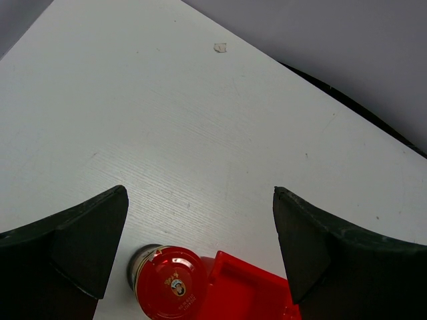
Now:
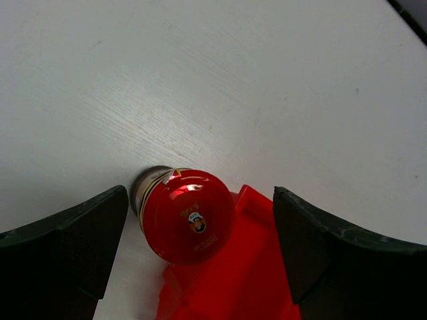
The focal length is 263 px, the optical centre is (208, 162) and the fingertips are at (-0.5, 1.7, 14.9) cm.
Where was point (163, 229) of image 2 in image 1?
[152, 296]
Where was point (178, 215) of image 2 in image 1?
[163, 283]
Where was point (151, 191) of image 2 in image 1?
[142, 267]
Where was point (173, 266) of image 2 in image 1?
out of view
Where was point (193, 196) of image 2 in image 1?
[173, 267]
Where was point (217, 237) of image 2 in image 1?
[196, 297]
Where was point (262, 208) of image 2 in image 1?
[238, 268]
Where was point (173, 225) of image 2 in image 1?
[159, 291]
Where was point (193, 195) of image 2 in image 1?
[173, 266]
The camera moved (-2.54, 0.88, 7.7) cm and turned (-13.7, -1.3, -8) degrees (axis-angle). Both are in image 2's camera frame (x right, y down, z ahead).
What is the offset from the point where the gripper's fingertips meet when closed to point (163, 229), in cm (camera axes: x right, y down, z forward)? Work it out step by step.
Match in image 1: (152, 296)
Lens distortion: small
Without the rotation = (152, 296) rotated by (13.7, 1.3, 8) degrees = (150, 216)
Shift in x = 150 - 163 = -13 px
Pixels from centre = 150 - 208 = -58 px
Depth = (focal length * move right - pixels from centre * move ahead) / shift = (263 * (-2.54) - (-58) * 7.7) / (-13) = (-668.02 - (-446.6)) / (-13) = -221.42 / (-13) = 17.0 cm
Right of the camera = (x - centre x) * depth / focal length = (163 - 208) * 17.0 / 263 = -2.9 cm
Down from the camera = (y - centre y) * depth / focal length = (229 - 162) * 17.0 / 263 = 4.3 cm
From the fingertips = (right, down, depth) - fingertips = (-2.9, 4.3, 17.0) - (-0.5, 1.7, 14.9) = (-2.4, 2.6, 2.1) cm
Would the fingertips close on that exact spot? no
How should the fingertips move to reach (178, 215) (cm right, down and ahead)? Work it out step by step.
Match in image 1: (163, 283)
Lens distortion: small
Without the rotation = (163, 283) rotated by (13.7, 1.3, 8) degrees = (161, 207)
Shift in x = 161 - 178 = -17 px
Pixels from centre = 161 - 208 = -47 px
Depth = (focal length * move right - pixels from centre * move ahead) / shift = (263 * (-2.54) - (-47) * 7.7) / (-17) = (-668.02 - (-361.9)) / (-17) = -306.12 / (-17) = 18.0 cm
Right of the camera = (x - centre x) * depth / focal length = (178 - 208) * 18.0 / 263 = -2.1 cm
Down from the camera = (y - centre y) * depth / focal length = (215 - 162) * 18.0 / 263 = 3.6 cm
From the fingertips = (right, down, depth) - fingertips = (-2.1, 3.6, 18.0) - (-0.5, 1.7, 14.9) = (-1.6, 1.9, 3.1) cm
Would the fingertips close on that exact spot? no
